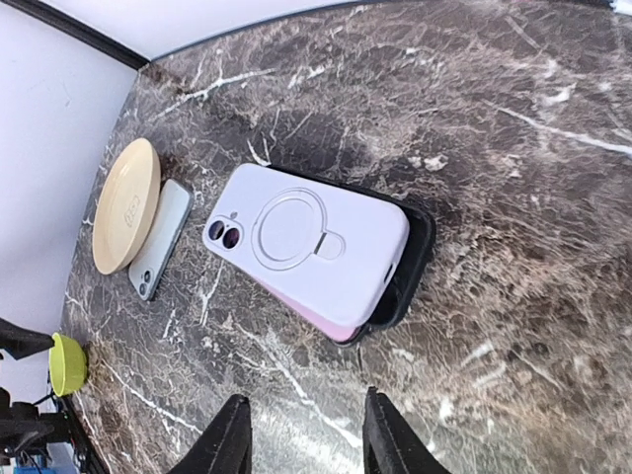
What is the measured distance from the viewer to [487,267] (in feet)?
0.618

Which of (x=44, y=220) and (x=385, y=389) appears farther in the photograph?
(x=44, y=220)

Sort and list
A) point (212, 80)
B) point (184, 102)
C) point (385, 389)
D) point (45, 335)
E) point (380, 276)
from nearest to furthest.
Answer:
1. point (380, 276)
2. point (385, 389)
3. point (45, 335)
4. point (212, 80)
5. point (184, 102)

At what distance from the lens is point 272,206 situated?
9.19 inches

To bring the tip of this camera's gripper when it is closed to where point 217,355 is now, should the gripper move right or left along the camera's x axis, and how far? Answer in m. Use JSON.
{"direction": "left", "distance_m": 0.084}

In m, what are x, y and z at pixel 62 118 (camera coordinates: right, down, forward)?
(-0.515, -0.250, 0.556)

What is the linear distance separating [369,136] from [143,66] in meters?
0.655

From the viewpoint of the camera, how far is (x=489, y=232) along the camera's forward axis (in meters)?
0.191

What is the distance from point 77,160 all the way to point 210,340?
568mm

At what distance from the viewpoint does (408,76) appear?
246 millimetres

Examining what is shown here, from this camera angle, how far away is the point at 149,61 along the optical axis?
0.648 m

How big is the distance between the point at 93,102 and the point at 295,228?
0.665m

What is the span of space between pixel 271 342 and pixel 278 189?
0.124 meters

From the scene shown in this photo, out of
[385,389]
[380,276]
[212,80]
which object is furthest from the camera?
[212,80]

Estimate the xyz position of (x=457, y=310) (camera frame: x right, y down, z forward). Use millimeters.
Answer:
(94, 45, 193)

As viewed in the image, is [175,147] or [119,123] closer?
[175,147]

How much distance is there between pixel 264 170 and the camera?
250 mm

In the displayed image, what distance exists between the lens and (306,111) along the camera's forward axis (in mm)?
299

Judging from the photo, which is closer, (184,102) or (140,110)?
(184,102)

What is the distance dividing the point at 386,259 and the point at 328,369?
0.343 feet

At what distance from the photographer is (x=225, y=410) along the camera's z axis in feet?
0.270

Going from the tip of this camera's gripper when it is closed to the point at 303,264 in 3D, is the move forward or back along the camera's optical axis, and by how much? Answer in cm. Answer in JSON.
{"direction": "forward", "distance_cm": 11.2}

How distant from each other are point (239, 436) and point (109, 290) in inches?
18.67

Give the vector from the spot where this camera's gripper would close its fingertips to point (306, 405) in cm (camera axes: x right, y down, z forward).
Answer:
(-0.1, 7.6, 14.3)

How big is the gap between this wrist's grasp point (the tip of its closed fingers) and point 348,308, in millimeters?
91

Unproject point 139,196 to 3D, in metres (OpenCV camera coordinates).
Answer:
(-0.235, -0.059, 0.435)

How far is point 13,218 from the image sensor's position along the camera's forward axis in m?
0.513
